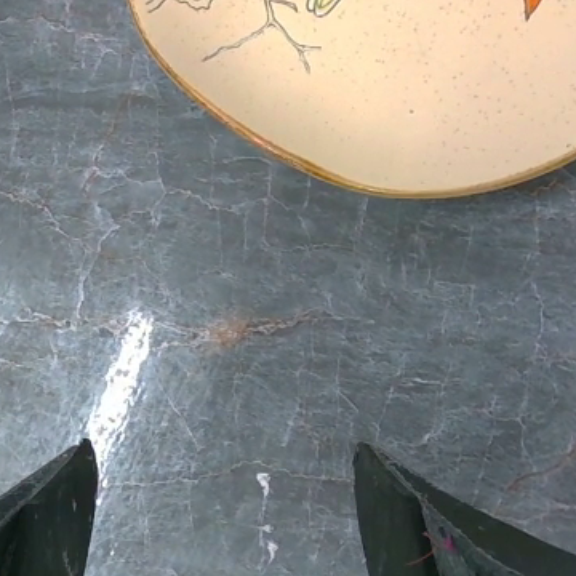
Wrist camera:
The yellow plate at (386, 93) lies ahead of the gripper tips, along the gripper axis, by 12.5 centimetres.
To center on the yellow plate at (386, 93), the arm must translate right.
